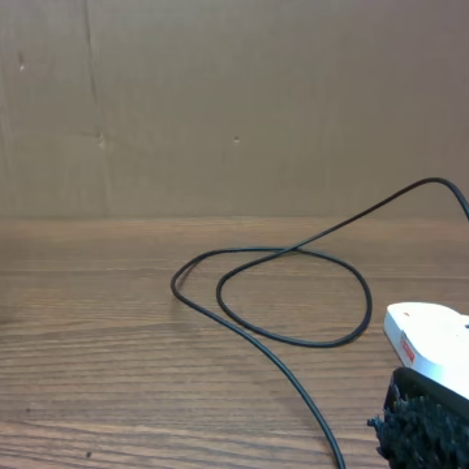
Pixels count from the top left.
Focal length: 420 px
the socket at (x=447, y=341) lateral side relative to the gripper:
right
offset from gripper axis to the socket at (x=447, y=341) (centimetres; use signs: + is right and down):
18.2, 11.7
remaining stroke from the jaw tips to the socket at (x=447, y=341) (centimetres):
16.2
